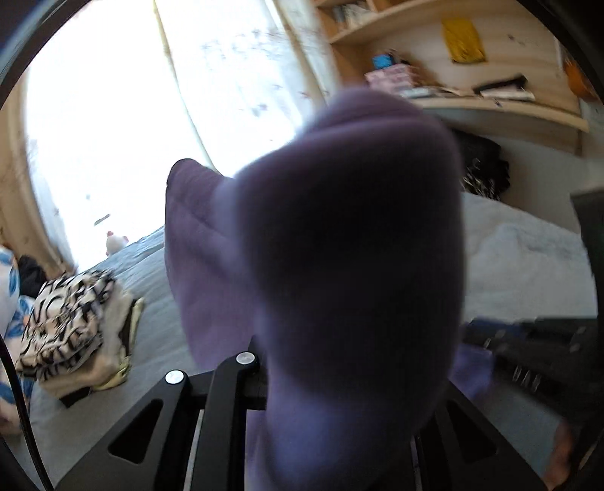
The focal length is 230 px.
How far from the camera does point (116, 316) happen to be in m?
0.362

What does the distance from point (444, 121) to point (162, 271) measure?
1263mm

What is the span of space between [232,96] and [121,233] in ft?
3.123

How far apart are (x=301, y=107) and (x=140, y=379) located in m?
1.298

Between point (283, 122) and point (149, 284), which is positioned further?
point (283, 122)

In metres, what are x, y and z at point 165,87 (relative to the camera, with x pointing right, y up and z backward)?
(-0.685, 0.855, -0.787)

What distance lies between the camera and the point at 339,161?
0.044m

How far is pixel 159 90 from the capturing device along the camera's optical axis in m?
0.785

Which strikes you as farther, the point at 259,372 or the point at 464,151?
the point at 464,151

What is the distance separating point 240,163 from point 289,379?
1223 mm

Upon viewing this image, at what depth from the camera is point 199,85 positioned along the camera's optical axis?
855 mm

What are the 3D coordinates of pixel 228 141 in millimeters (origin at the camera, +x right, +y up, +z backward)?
(-371, 589, -1045)

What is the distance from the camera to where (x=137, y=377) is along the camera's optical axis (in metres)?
0.281

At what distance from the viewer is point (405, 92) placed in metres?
0.767

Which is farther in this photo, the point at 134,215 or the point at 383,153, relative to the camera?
the point at 134,215

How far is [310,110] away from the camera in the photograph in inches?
42.11

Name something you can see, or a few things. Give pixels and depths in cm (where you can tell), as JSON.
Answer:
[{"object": "purple sweatshirt", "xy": [347, 264], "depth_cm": 4.9}, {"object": "blue-flowered pillow", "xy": [10, 287]}, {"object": "grey bed", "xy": [521, 272]}, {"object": "bright window", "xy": [132, 113]}]

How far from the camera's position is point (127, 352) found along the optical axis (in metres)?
0.333
